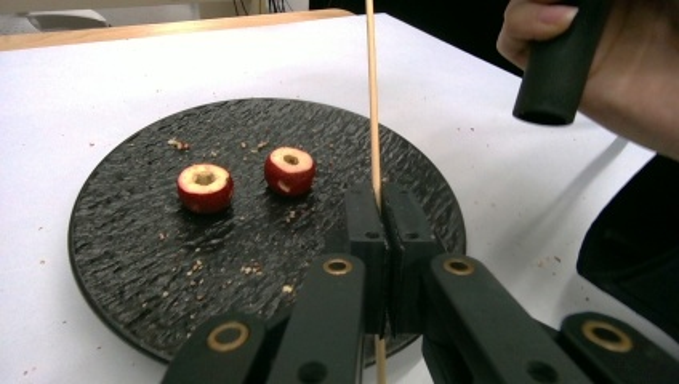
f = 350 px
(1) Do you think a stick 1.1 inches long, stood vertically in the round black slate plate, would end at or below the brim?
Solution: No.
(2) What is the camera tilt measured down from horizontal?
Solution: About 42 deg.
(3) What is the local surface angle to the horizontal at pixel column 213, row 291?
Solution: About 12 deg.
